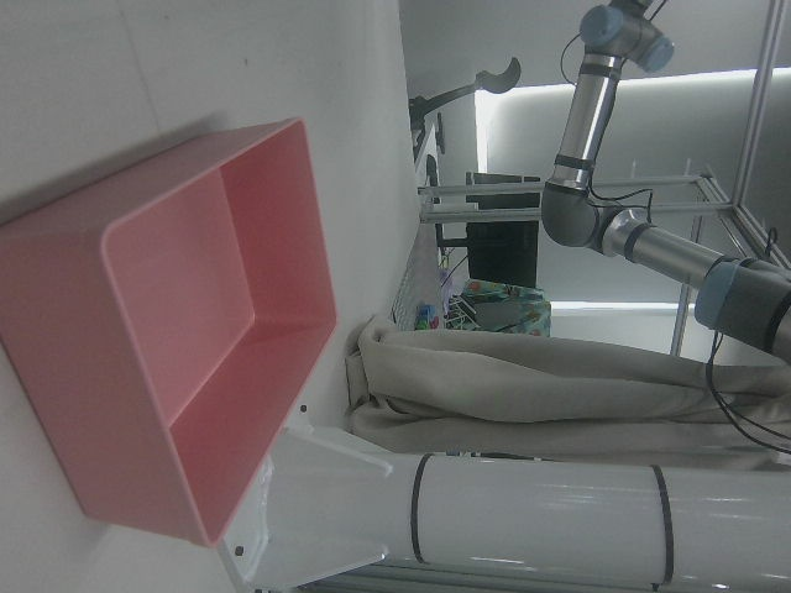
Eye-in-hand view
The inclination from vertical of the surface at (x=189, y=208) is 90 degrees.
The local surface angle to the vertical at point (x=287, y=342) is 1 degree.
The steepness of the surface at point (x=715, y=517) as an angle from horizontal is 89 degrees.
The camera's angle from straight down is 78 degrees.
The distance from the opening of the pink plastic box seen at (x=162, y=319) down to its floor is 4 in.
